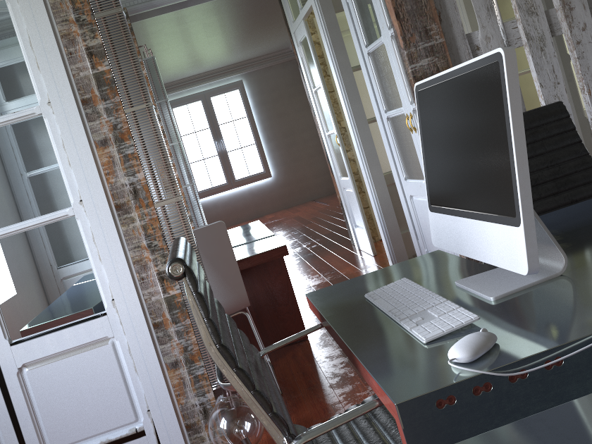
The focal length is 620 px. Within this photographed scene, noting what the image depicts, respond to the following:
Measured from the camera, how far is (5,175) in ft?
8.13

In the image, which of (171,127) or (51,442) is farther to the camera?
(171,127)

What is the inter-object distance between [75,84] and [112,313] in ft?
3.12

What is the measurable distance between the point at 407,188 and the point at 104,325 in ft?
7.19

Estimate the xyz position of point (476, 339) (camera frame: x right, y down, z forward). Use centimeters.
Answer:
(30, 19, 106)

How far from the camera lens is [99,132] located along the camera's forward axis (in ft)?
8.14

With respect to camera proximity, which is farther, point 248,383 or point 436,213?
point 436,213

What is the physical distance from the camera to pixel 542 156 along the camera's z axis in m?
2.34

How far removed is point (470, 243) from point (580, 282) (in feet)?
0.75

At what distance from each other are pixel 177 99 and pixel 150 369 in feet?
32.2

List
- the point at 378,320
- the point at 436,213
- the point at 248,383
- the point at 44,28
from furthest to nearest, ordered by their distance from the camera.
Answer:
1. the point at 44,28
2. the point at 436,213
3. the point at 378,320
4. the point at 248,383

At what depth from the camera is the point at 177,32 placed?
26.0 ft

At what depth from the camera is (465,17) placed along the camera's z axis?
505 cm

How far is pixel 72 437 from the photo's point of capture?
8.53 feet

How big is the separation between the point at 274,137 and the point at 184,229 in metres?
9.87

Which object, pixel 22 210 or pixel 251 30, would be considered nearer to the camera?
pixel 22 210

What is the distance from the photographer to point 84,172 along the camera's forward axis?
2497mm

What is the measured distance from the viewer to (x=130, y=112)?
2479mm

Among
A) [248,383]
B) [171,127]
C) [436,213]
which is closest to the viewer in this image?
[248,383]

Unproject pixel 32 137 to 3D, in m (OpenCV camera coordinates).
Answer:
(-1.07, -0.34, 2.48)

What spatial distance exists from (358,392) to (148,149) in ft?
4.72

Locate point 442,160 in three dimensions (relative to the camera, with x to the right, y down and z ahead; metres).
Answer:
(0.34, -0.15, 1.47)

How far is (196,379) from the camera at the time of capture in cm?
262
